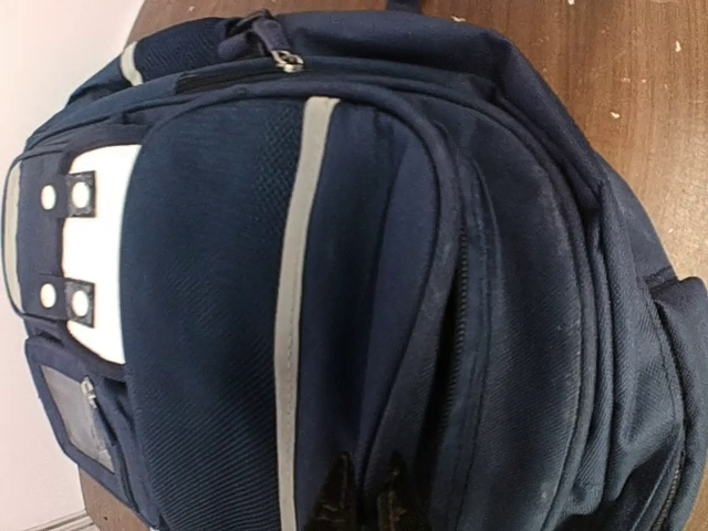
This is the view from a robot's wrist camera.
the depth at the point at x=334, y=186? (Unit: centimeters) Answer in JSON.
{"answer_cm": 10}
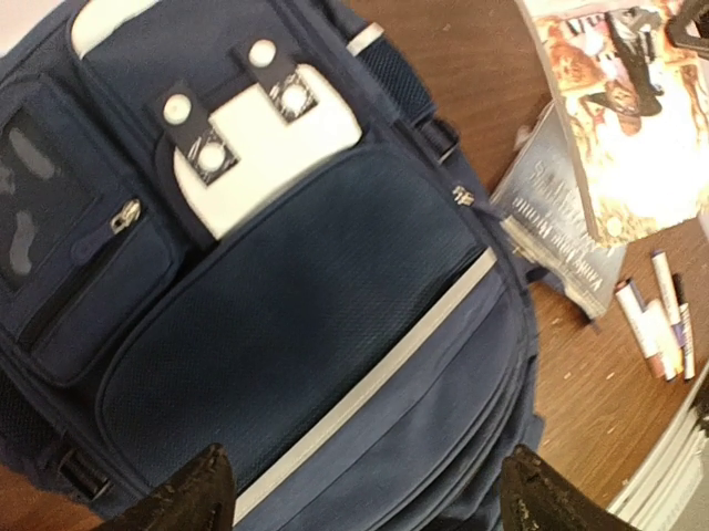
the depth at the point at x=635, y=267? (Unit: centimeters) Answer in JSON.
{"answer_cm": 35}
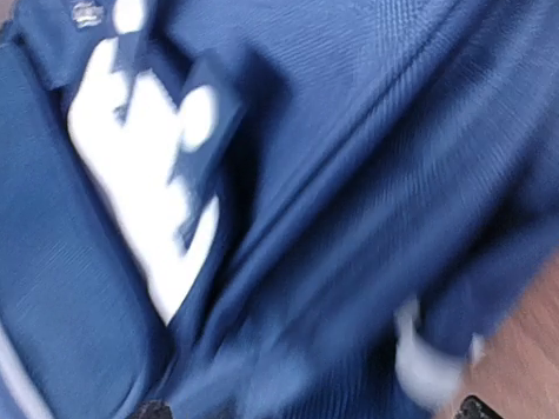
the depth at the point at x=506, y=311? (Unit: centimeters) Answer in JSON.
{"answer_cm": 15}
